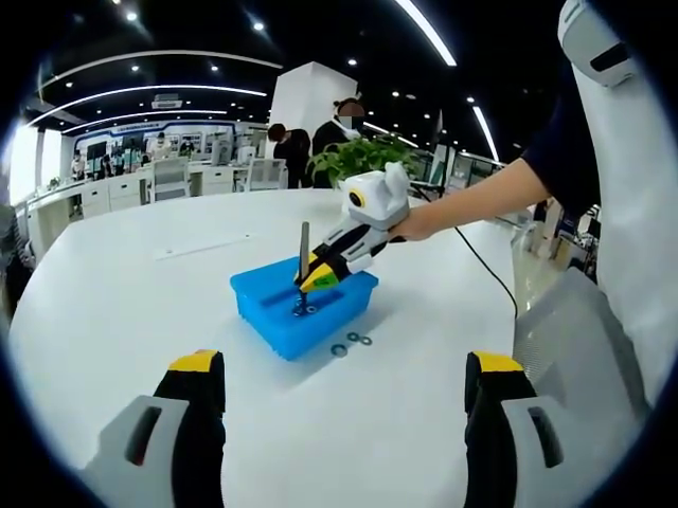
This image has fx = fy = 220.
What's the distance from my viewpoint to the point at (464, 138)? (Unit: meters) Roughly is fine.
That's 4.27m.
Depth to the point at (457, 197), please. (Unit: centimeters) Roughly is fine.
Roughly 29cm.
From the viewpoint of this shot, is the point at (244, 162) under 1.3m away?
No
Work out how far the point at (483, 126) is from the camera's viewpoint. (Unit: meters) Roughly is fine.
Close to 3.51m.
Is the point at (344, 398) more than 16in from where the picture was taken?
No
